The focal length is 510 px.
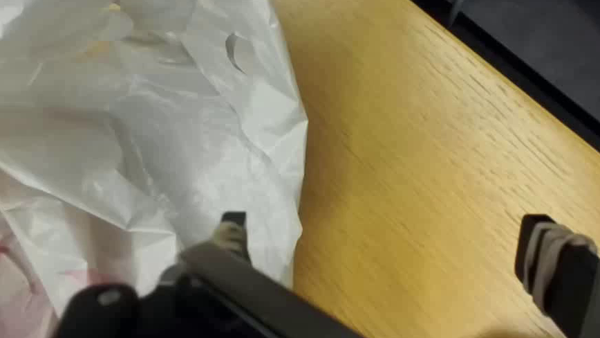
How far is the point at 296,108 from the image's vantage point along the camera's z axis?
0.792 ft

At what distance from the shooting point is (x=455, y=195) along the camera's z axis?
251 millimetres

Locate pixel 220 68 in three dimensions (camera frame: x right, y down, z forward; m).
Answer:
(-0.041, -0.053, 0.263)

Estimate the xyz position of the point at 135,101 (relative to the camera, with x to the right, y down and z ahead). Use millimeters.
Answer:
(-87, -36, 266)

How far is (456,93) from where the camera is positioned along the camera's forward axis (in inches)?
10.09

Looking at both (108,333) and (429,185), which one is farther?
(429,185)

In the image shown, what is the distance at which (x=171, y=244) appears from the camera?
24.7 centimetres

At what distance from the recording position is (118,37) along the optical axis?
24.8cm

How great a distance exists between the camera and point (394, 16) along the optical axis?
263 mm

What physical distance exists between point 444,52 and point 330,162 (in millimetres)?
81

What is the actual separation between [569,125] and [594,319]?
9.12 inches

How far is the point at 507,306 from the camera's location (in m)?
0.244

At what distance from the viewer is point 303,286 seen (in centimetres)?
25.5

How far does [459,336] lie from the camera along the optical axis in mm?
245

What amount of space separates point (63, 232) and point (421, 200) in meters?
0.171

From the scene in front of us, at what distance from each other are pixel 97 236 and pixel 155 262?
0.098 feet

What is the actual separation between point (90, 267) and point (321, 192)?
11.6 centimetres

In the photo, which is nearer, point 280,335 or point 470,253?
point 280,335

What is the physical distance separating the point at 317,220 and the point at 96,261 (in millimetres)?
108

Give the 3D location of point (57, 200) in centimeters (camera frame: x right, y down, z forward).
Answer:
(-11.0, 1.4, 22.9)
